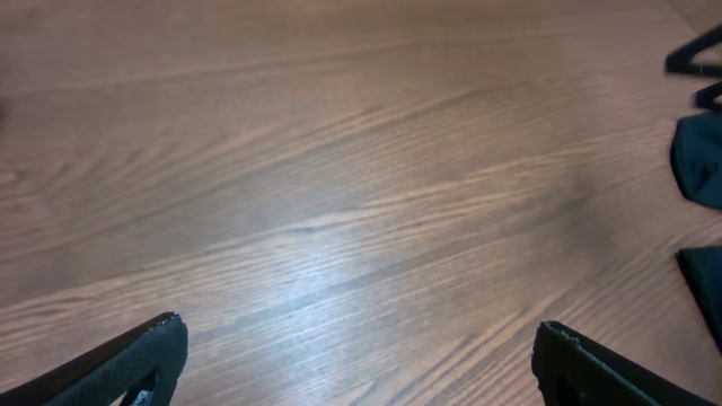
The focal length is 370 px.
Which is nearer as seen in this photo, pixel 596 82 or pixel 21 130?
pixel 21 130

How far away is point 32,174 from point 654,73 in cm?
91.1

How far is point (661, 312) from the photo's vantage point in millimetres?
432

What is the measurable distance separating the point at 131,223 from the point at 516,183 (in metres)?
0.43

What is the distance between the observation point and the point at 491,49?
56.8cm

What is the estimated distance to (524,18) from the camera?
62.7 cm

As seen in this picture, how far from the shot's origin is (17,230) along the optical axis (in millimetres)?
308

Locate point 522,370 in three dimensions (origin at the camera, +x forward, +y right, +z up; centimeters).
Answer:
(36.2, 16.0, -16.6)

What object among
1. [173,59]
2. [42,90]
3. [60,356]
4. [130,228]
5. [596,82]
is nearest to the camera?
[60,356]

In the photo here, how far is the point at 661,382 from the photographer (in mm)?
62

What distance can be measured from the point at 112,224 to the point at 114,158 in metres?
0.07

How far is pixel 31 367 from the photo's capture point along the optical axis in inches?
10.74

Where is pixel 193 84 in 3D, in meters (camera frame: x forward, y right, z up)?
(0.412, -0.191, 0.136)

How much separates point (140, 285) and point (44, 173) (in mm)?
143

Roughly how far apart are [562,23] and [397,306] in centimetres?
60.7

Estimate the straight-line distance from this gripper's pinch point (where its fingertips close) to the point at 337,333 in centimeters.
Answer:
25.6

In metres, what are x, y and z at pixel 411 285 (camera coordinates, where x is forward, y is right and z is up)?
(0.372, 0.050, -0.083)

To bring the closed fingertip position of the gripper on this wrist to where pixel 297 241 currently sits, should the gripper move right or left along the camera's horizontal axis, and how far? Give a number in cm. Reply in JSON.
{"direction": "left", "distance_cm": 6.3}

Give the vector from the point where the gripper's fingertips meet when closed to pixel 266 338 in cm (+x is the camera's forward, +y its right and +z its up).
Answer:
(22.4, -8.3, -8.4)

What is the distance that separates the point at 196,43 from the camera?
437 millimetres

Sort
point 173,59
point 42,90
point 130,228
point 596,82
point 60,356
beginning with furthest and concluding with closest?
point 596,82 → point 173,59 → point 42,90 → point 130,228 → point 60,356

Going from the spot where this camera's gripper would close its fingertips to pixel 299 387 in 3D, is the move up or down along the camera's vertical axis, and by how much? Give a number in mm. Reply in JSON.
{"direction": "down", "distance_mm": 122}

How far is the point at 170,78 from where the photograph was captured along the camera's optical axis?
40.8 cm

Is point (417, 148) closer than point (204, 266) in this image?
No

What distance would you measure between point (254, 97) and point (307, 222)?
0.17 meters

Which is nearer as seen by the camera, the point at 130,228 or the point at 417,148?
the point at 130,228

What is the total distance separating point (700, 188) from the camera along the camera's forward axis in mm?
533
